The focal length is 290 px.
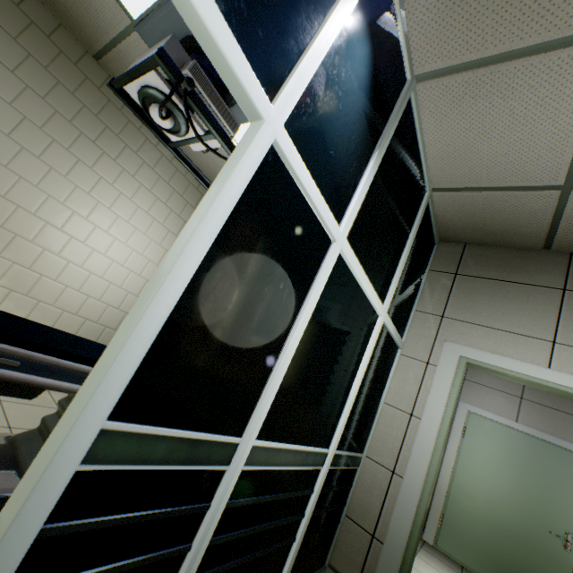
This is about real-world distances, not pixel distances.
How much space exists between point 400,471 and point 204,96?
3.36 meters

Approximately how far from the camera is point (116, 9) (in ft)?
7.73

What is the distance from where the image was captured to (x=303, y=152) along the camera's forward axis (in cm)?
119

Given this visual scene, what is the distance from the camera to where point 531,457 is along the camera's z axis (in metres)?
4.28

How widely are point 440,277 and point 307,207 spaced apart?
230cm

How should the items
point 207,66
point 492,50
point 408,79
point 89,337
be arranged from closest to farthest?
1. point 492,50
2. point 408,79
3. point 207,66
4. point 89,337

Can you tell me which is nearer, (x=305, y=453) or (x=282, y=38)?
(x=282, y=38)

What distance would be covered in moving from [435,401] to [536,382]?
749mm

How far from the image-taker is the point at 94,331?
3508 millimetres

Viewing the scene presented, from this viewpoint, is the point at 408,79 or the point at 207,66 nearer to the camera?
the point at 408,79

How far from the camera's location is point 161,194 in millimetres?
3824

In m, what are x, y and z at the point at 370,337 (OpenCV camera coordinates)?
(0.64, 0.38, 2.18)

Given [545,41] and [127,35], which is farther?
[127,35]

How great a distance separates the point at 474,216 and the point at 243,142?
8.31ft

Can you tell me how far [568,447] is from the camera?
4145mm

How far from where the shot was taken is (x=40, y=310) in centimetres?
307

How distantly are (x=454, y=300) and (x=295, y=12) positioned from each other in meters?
2.67

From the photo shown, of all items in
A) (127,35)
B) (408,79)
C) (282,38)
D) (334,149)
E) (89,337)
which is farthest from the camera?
(89,337)

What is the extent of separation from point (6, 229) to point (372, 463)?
13.2ft

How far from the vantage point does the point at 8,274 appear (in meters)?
2.82

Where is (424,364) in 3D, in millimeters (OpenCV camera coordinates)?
(1293, 732, 2678)

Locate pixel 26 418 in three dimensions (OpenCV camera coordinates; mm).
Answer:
(-2255, 1145, 2484)

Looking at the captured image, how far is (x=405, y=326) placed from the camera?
287cm
